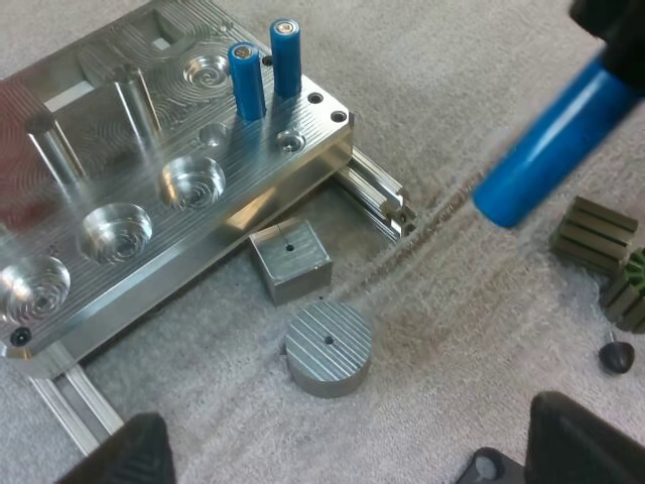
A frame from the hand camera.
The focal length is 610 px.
* **distance camera to point <527, 286> (inches):** 15.7
* **point <398, 101> vs point <311, 245> nearer:** point <311, 245>
* **point <371, 312> camera distance (inches):** 15.2
* **point <290, 86> camera depth (inches):** 15.6
* **point <275, 365> depth value (inches):** 14.4
* **point <368, 444> z distance from camera (inches):** 13.6
